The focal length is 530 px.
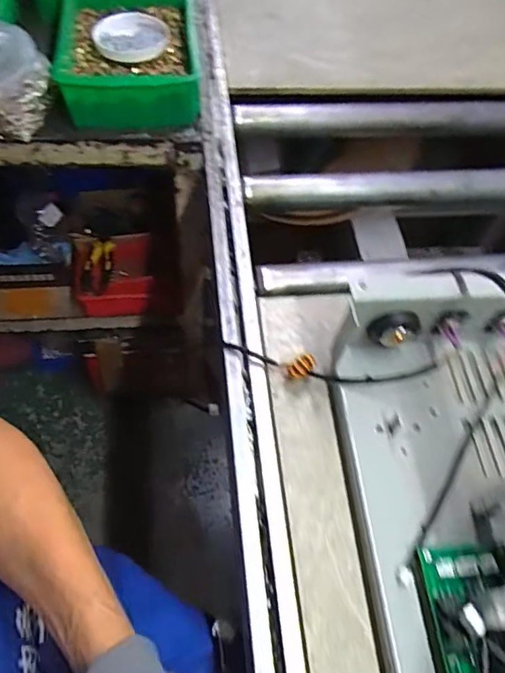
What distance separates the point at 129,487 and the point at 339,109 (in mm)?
917

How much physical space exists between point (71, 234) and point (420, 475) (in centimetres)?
76.4

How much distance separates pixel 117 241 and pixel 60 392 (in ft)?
1.507

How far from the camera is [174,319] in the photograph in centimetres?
100.7

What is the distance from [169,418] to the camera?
126.5 cm

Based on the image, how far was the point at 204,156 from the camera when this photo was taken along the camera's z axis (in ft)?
2.235

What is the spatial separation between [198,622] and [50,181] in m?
0.846

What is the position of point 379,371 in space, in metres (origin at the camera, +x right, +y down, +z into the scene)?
(0.119, 0.033, 0.505)

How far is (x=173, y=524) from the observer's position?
1189mm

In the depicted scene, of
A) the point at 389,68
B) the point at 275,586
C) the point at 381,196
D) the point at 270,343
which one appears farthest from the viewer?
the point at 389,68

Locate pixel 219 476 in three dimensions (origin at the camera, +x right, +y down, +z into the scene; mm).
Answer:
(-78, 321, 1213)

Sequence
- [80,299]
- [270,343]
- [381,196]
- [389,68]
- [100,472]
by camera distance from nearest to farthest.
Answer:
1. [270,343]
2. [381,196]
3. [389,68]
4. [80,299]
5. [100,472]

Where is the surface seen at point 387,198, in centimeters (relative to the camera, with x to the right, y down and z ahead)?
(18.3, -19.0, 72.0)

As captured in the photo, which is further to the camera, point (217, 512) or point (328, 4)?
point (217, 512)

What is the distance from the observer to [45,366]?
1.242m

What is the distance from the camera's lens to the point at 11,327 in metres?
0.958

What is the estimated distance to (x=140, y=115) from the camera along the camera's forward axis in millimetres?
665

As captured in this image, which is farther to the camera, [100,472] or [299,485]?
[100,472]

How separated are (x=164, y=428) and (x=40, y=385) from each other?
31.4cm

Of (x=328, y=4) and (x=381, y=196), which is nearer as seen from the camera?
(x=381, y=196)

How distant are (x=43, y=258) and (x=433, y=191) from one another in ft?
2.314

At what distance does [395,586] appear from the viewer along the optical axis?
427mm

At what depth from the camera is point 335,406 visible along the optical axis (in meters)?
0.512
